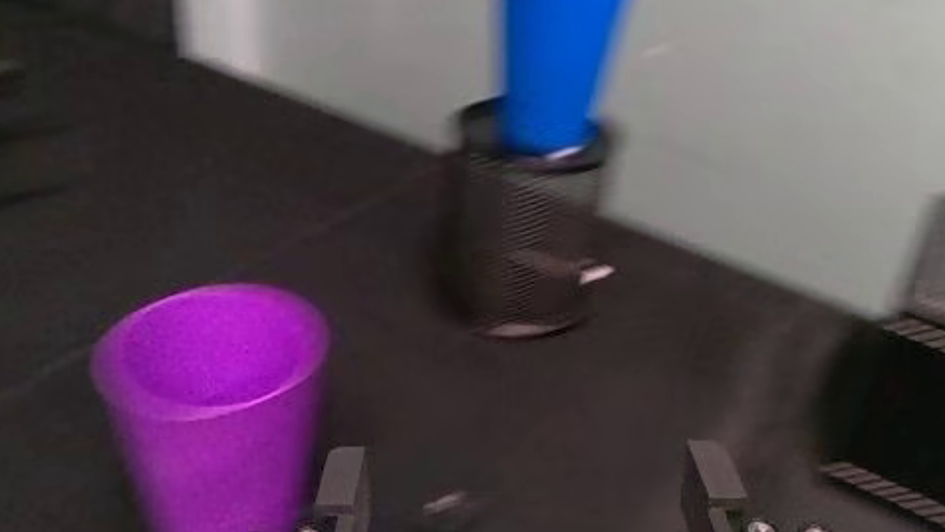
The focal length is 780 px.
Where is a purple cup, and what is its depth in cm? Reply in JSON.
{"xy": [207, 376], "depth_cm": 27.8}
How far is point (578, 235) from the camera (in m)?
0.38
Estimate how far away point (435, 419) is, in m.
0.34
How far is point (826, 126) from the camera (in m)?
0.68
